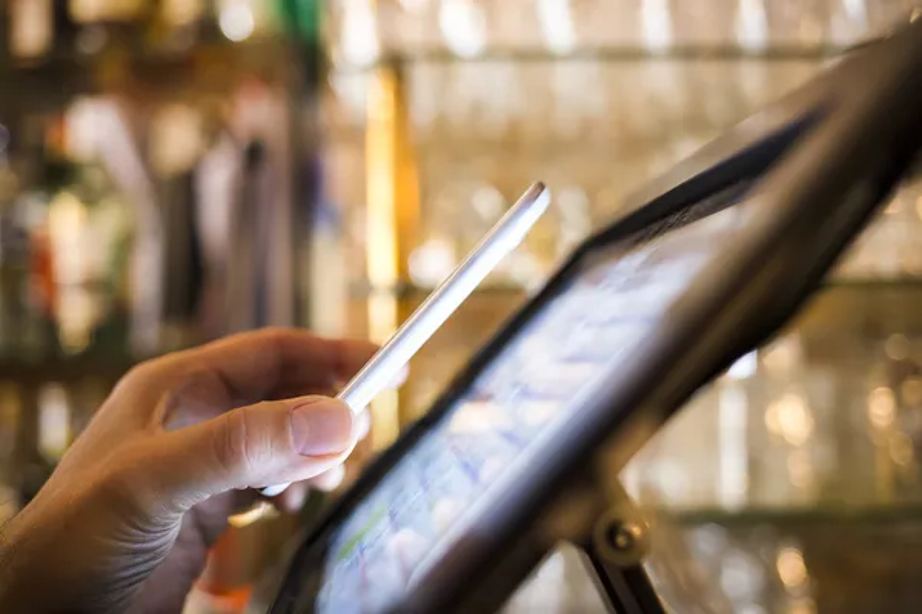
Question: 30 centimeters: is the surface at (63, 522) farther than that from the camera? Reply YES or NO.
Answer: YES.

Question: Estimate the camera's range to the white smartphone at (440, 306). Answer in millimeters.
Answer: 412 millimeters.

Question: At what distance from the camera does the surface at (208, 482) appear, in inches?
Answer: 17.8 inches.

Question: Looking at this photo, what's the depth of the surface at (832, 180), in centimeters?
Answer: 30.7 centimeters.

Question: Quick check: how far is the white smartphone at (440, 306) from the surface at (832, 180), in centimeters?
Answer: 14.5 centimeters.

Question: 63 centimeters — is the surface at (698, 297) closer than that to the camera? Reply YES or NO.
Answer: YES.

